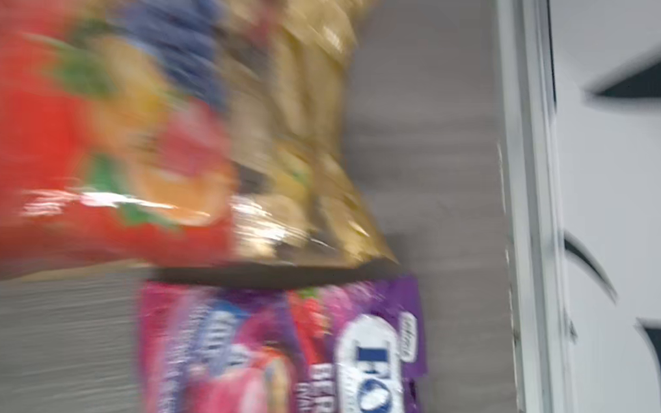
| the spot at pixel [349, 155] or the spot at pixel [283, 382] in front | the spot at pixel [283, 382] |
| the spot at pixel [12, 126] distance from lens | 176 mm |
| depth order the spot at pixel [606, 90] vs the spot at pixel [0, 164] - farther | the spot at pixel [606, 90] |
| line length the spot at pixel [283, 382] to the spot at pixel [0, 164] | 154 mm |
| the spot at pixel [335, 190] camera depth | 223 mm |
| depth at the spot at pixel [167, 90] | 202 mm |
